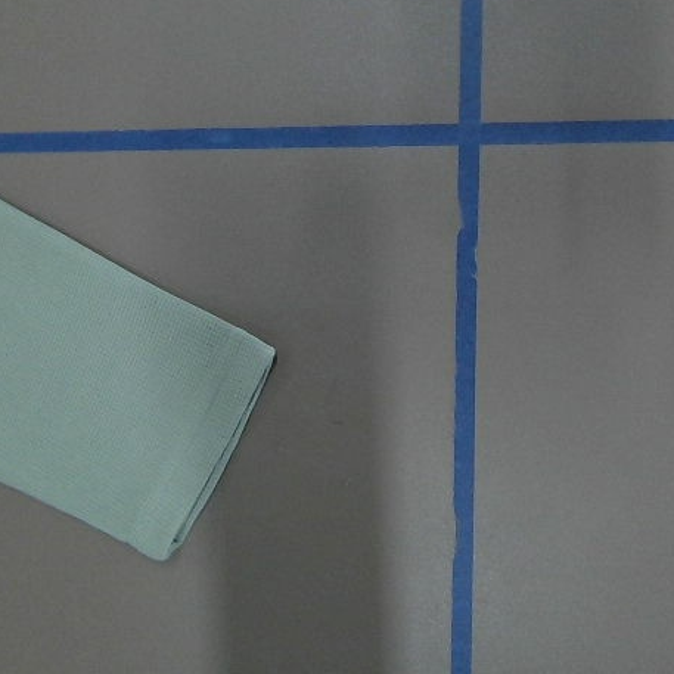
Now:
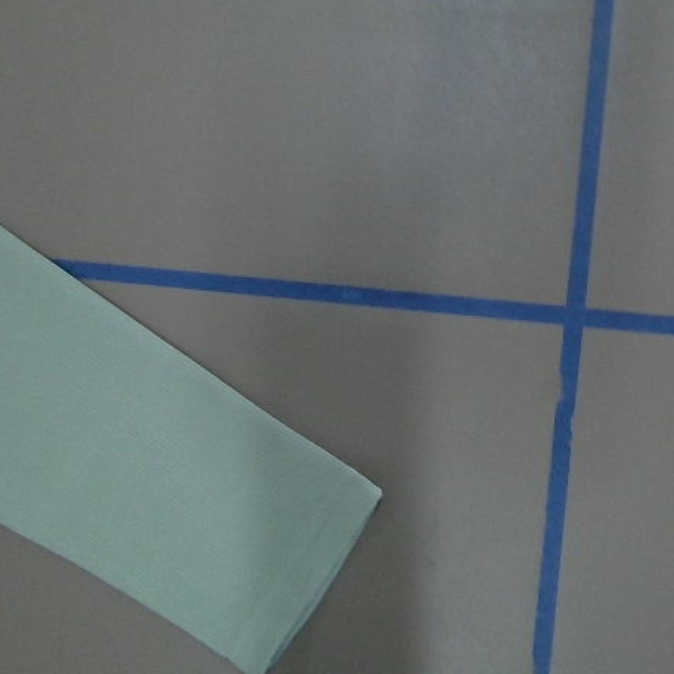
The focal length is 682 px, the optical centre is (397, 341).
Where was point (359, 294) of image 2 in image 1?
[230, 135]
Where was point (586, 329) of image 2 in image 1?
[483, 147]
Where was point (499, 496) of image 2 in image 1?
[403, 342]
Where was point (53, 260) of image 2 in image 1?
out of view
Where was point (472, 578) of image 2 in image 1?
[383, 434]
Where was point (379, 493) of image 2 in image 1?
[272, 352]
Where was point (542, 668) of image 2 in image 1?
[465, 522]
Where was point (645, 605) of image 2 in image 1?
[570, 443]
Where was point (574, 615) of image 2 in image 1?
[495, 462]
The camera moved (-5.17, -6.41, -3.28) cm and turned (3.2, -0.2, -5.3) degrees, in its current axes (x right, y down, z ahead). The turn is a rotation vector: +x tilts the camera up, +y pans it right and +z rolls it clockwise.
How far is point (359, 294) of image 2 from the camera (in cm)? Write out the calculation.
Same point in image 1: (230, 135)
Lens distortion: small
Without the rotation = (230, 135) rotated by (-3.2, 0.2, 5.3) degrees = (253, 162)
Parallax in y = 162 − 294 = -132 px
Pixels from centre = 162 − 341 = -179 px
Depth = (focal length × move down − pixels from centre × move ahead) / parallax = (682 × (-6.41) − (-179) × (-3.28)) / (-132) = (-4371.62 − 587.12) / (-132) = -4958.74 / (-132) = 37.6 cm
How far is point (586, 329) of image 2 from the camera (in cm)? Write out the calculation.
Same point in image 1: (483, 147)
Lens distortion: small
Without the rotation = (483, 147) rotated by (-3.2, 0.2, 5.3) degrees = (500, 196)
Parallax in y = 196 − 329 = -133 px
Pixels from centre = 196 − 341 = -145 px
Depth = (focal length × move down − pixels from centre × move ahead) / parallax = (682 × (-6.41) − (-145) × (-3.28)) / (-133) = (-4371.62 − 475.6) / (-133) = -4847.22 / (-133) = 36.4 cm
